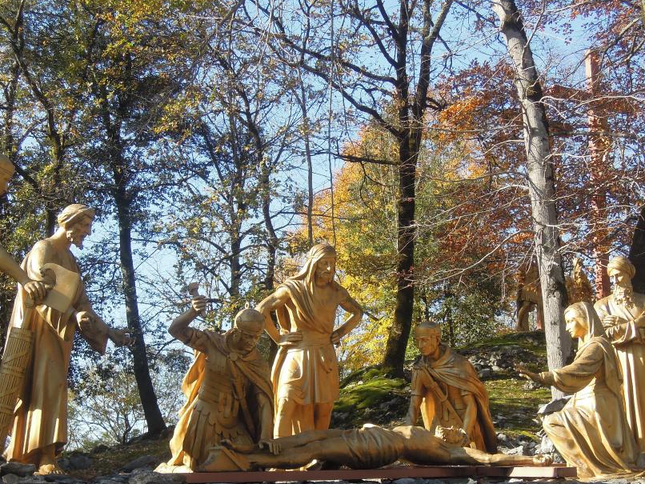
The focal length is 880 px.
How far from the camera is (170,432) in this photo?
53.9 ft

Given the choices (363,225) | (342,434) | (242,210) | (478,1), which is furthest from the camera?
(363,225)

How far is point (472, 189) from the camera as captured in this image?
16188mm

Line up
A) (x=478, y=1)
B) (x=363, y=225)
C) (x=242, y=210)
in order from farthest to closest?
1. (x=363, y=225)
2. (x=242, y=210)
3. (x=478, y=1)

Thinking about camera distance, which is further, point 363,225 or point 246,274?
point 363,225

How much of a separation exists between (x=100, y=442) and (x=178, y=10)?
1458cm

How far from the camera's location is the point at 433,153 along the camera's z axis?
20.7 meters

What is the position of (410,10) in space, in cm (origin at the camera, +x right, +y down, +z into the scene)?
(106, -279, 1065)

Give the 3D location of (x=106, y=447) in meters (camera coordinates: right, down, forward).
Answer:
(-4.28, 4.06, 17.40)

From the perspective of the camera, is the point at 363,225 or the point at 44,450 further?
the point at 363,225

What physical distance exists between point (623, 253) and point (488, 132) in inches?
157

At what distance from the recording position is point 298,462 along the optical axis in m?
6.59

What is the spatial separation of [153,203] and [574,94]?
9.95 metres

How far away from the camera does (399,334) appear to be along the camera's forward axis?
52.4ft

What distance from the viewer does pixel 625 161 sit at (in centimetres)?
1281

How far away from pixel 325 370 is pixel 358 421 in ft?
15.0

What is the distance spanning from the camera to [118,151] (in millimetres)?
18059

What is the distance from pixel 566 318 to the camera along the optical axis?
8.71 m

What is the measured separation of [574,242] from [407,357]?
10.4m

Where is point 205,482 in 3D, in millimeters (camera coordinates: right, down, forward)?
(-793, 1623, 5960)

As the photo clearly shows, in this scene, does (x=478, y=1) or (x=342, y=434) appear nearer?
(x=342, y=434)

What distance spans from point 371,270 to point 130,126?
887 cm

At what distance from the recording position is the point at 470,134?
15368 millimetres
